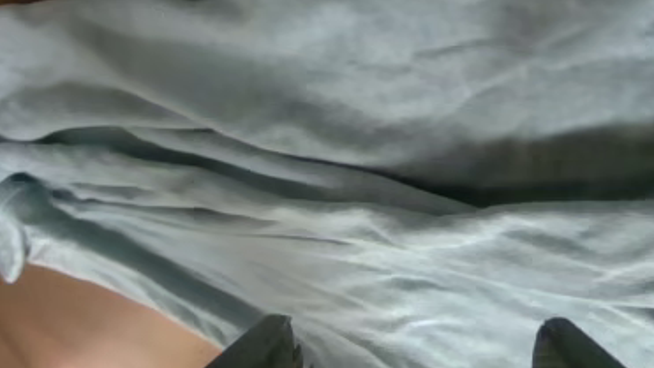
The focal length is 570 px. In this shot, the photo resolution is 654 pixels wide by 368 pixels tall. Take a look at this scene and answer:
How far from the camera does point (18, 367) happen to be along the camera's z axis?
3.663 feet

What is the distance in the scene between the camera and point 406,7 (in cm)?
14.1

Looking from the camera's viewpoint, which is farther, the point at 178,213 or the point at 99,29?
the point at 178,213

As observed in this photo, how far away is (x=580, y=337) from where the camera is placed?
8.0 cm

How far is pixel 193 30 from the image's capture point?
0.203 meters

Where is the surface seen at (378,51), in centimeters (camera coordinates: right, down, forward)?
(1.4, -3.7, 15.7)

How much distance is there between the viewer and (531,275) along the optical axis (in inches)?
6.18

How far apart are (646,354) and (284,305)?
0.564 ft

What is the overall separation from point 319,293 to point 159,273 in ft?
0.454

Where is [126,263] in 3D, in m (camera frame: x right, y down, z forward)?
(-0.118, 0.047, 0.371)

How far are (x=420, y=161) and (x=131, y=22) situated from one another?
0.129 m

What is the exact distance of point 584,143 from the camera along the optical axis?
5.09 inches

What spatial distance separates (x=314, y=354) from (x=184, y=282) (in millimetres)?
96

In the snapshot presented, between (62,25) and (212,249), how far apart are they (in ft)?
0.403

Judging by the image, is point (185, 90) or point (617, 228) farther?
point (185, 90)

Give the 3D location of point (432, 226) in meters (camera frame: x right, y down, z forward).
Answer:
(0.032, 0.012, 0.169)

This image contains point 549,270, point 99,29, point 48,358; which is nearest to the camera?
point 549,270

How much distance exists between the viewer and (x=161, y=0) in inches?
8.01

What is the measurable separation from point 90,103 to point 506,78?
21.6 centimetres

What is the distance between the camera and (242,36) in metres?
0.188

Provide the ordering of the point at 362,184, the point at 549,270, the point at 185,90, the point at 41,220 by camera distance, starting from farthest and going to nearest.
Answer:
the point at 41,220
the point at 185,90
the point at 362,184
the point at 549,270

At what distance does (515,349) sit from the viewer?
7.47 inches
